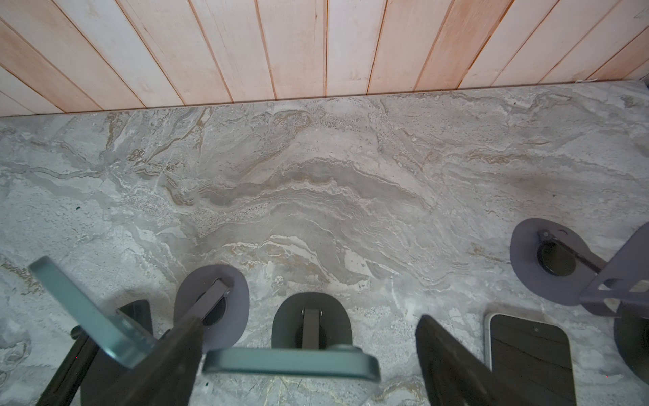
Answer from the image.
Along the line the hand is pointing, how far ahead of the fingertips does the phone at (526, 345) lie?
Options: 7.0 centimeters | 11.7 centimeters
7.0 centimeters
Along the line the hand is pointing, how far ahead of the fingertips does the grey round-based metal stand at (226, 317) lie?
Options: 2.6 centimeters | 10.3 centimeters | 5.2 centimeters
10.3 centimeters
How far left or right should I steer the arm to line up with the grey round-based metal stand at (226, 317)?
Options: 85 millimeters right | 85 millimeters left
85 millimeters left
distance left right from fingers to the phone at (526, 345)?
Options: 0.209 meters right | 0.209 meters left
0.209 meters right
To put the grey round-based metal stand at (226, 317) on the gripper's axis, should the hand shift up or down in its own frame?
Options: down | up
down
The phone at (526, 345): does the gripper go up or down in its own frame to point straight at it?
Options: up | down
down
